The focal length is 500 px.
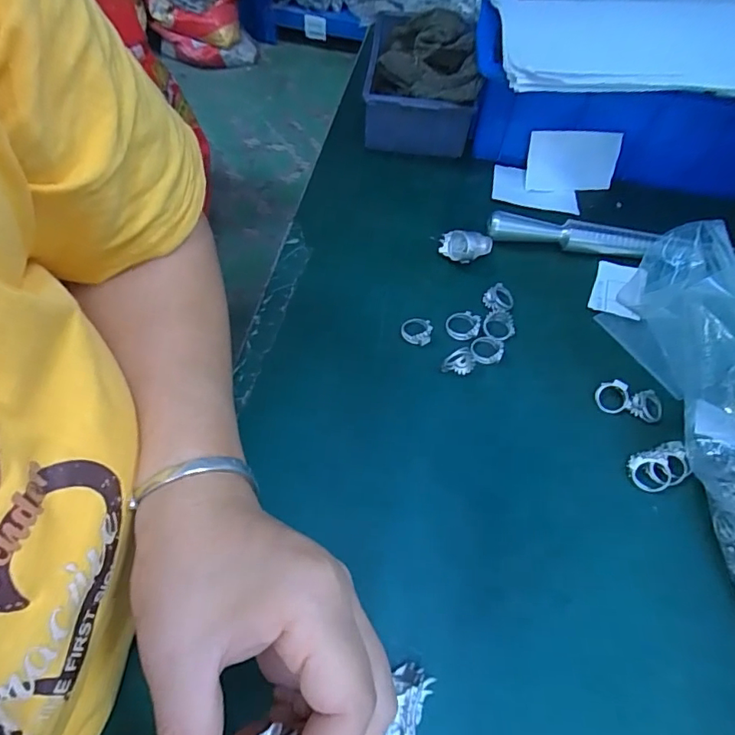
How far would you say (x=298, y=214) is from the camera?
16.12 inches

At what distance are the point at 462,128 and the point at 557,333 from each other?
19.7cm

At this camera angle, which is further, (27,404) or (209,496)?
(209,496)

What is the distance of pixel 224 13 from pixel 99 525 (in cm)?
220.9

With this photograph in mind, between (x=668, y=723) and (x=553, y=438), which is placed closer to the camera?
(x=668, y=723)

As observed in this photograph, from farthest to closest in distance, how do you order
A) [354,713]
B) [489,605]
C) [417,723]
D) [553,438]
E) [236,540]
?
[553,438] > [489,605] > [417,723] > [236,540] > [354,713]

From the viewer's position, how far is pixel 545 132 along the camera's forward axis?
0.406 m

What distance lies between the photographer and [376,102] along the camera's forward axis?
404mm

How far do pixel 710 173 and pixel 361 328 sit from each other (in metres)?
0.322

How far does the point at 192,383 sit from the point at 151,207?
0.257 feet

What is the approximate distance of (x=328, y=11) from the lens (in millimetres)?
1853

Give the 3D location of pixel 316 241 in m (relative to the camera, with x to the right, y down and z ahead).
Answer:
(-0.041, -0.101, 0.400)

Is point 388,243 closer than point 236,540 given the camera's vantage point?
No

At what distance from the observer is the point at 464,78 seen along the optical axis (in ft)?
1.311

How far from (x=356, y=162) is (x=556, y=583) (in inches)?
14.77

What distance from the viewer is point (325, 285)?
1.237 feet

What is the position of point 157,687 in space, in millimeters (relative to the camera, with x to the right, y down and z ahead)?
(-67, 102, 159)

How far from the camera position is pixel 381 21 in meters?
0.483

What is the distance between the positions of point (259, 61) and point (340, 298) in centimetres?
195.3

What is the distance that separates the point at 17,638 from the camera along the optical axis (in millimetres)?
162

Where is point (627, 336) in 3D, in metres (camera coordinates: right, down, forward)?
(0.187, -0.022, 0.357)

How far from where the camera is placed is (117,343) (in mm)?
228

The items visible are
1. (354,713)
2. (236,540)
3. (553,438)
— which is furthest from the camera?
(553,438)
